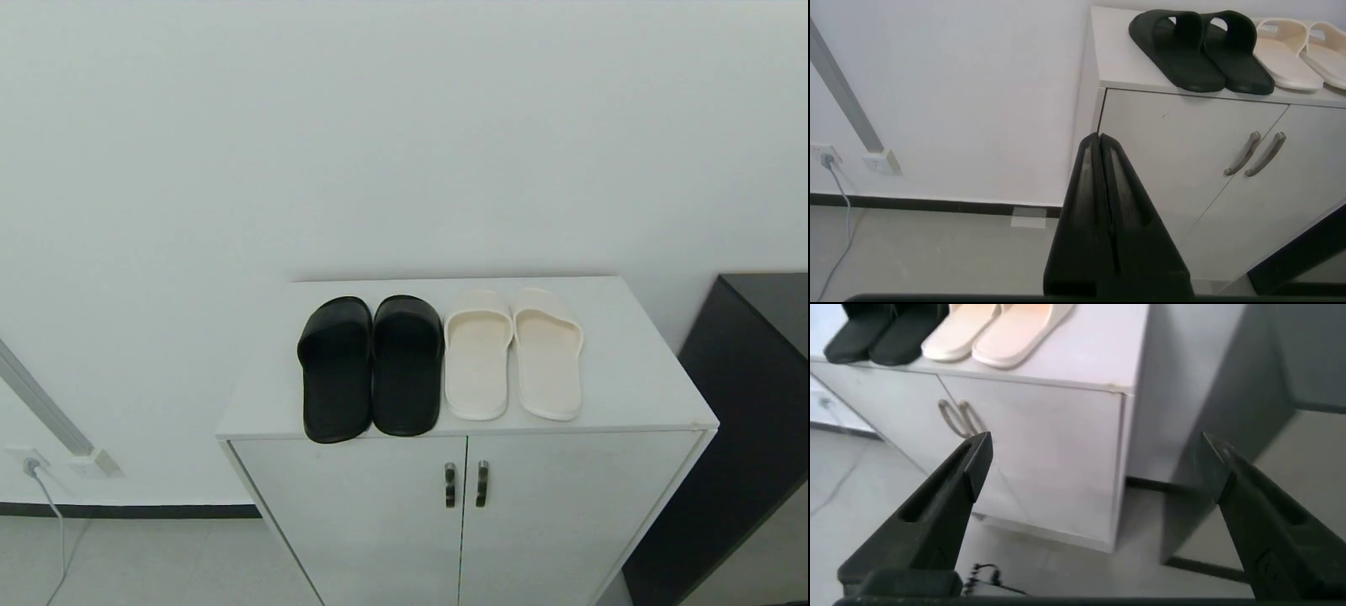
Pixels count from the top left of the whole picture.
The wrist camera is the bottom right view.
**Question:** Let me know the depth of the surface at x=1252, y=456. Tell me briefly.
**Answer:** Roughly 36.7 centimeters.

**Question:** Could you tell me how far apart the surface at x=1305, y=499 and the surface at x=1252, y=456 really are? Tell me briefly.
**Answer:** Estimated: 13.4 centimeters.

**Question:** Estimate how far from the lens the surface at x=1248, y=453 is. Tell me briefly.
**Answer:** It's 37.8 centimeters away.

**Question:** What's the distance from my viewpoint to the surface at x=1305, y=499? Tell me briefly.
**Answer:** Roughly 41.0 centimeters.

